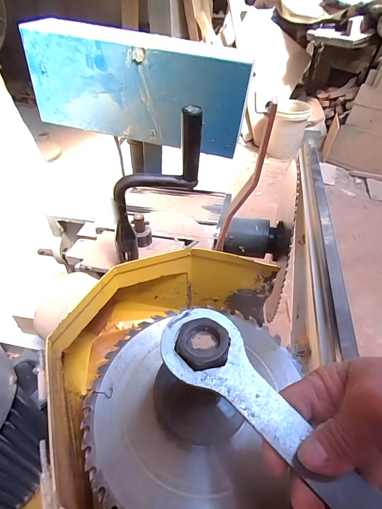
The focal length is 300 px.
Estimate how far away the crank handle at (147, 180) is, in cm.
36.7
